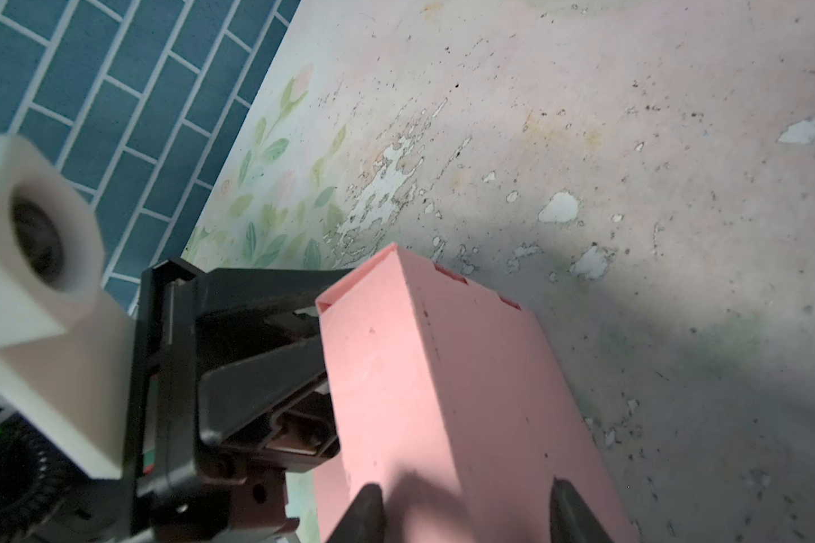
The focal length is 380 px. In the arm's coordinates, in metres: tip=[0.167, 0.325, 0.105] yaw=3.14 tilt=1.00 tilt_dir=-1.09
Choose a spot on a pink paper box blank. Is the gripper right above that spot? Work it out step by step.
Pink paper box blank: pixel (459, 417)
Where the gripper would land: (458, 503)
Gap right in the picture: about 0.001 m
Gap up in the picture: about 0.019 m
Picture right, in the arm's axes = (cos(yaw), sin(yaw)) = (cos(3.14), sin(3.14)) = (-1.000, 0.002)
Picture up, in the arm's axes = (-sin(yaw), cos(yaw)) = (-0.002, -1.000)
Move = gap right * picture right + gap up * picture up = 0.001 * (-1.000, 0.002) + 0.019 * (-0.002, -1.000) = (-0.001, -0.019) m
New position = tip + move = (0.167, 0.325) + (-0.001, -0.019) = (0.166, 0.306) m
Length of the move = sqrt((-0.001)^2 + (-0.019)^2) = 0.019 m
Lined up (within 0.02 m)? 0.019 < 0.02, so yes
